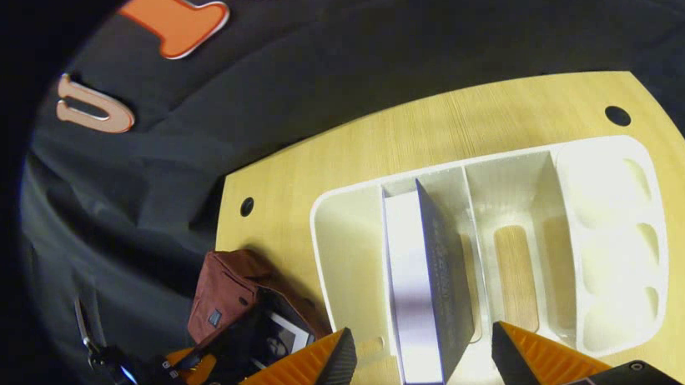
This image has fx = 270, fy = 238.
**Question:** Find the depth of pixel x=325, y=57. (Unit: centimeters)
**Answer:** 33

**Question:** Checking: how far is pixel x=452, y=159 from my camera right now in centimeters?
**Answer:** 41

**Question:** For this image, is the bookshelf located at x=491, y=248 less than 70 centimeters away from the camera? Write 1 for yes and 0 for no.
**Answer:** 1

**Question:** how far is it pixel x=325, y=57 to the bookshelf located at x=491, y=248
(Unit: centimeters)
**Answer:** 38

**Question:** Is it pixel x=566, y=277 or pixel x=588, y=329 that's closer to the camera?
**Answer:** pixel x=588, y=329

